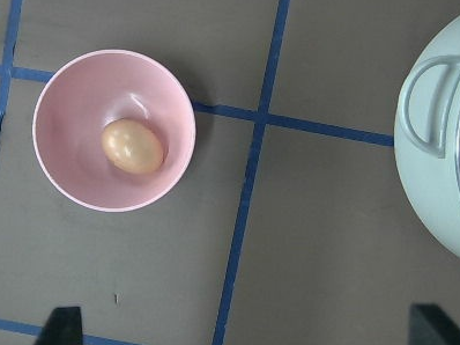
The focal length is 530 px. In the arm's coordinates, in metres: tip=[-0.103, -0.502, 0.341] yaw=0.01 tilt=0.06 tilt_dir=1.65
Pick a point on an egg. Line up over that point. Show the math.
Egg: pixel (132, 146)
Where the gripper would land: (216, 171)
Gap right in the image ≈ -0.073 m
Gap up in the image ≈ 0.028 m
Image right, in the arm's axes = (cos(yaw), sin(yaw)) = (cos(0.01), sin(0.01)) = (1.000, 0.010)
Image up, in the arm's axes = (-sin(yaw), cos(yaw)) = (-0.010, 1.000)
Move = gap right · image right + gap up · image up = -0.073 · (1.000, 0.010) + 0.028 · (-0.010, 1.000) = (-0.073, 0.027) m
Goal = tip + move = (-0.103, -0.502) + (-0.073, 0.027) = (-0.176, -0.475) m
Length of the move = √((-0.073)² + 0.027²) = 0.078 m
Lined up to begin with (within 0.02 m)? 0.078 ≥ 0.02, so no
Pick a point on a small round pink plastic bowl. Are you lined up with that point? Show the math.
Small round pink plastic bowl: pixel (106, 86)
Where the gripper would land: (216, 171)
Gap right in the image ≈ -0.097 m
Gap up in the image ≈ 0.080 m
Image right, in the arm's axes = (cos(yaw), sin(yaw)) = (cos(0.01), sin(0.01)) = (1.000, 0.010)
Image up, in the arm's axes = (-sin(yaw), cos(yaw)) = (-0.010, 1.000)
Move = gap right · image right + gap up · image up = -0.097 · (1.000, 0.010) + 0.080 · (-0.010, 1.000) = (-0.098, 0.079) m
Goal = tip + move = (-0.103, -0.502) + (-0.098, 0.079) = (-0.201, -0.423) m
Length of the move = √((-0.098)² + 0.079²) = 0.126 m
Lined up (within 0.02 m)? 0.126 ≥ 0.02, so no
